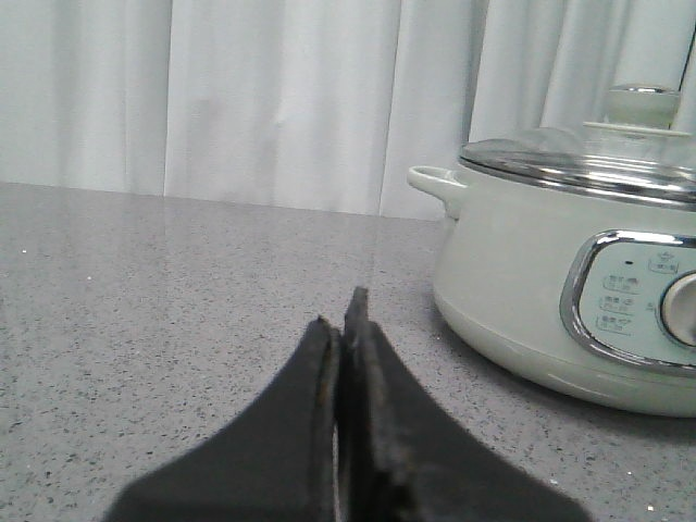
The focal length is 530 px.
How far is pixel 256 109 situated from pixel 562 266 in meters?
0.555

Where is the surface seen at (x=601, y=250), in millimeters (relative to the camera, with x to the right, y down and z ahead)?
(135, 7, 286)

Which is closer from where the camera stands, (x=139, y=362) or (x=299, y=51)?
(x=139, y=362)

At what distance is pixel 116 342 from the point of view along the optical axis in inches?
14.02

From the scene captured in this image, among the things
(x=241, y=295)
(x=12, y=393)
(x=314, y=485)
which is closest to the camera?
(x=314, y=485)

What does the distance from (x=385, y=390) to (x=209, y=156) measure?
28.69 inches

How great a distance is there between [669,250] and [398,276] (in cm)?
28.5

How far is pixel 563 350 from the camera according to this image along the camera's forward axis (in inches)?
12.10

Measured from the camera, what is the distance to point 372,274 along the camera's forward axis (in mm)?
533

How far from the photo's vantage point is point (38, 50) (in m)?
0.719

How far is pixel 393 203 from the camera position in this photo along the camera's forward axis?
31.38 inches

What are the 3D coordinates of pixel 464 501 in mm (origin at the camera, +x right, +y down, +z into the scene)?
(12, 28, 56)

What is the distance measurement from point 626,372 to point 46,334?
1.178 ft

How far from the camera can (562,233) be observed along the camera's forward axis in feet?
0.983

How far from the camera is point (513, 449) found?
0.279 m

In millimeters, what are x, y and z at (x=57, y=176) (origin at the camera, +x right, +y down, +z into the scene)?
(-423, -87, 780)

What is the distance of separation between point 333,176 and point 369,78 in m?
0.148

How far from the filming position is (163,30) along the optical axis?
712mm

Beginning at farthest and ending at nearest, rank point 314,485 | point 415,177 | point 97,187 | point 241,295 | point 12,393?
point 97,187
point 241,295
point 415,177
point 12,393
point 314,485

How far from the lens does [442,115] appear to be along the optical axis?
2.482 feet

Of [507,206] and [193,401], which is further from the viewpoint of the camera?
[507,206]

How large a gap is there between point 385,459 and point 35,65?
82.6 cm

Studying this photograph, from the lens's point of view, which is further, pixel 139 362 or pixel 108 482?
pixel 139 362
